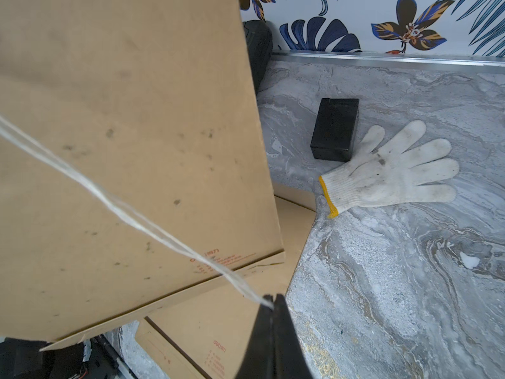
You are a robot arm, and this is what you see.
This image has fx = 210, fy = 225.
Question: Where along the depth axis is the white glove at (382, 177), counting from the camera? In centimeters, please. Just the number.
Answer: 36.4

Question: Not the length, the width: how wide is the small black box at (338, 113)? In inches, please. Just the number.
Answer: 2.8

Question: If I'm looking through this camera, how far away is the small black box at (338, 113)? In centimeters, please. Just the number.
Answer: 39.1

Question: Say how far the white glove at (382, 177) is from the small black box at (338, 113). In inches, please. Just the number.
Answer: 5.3

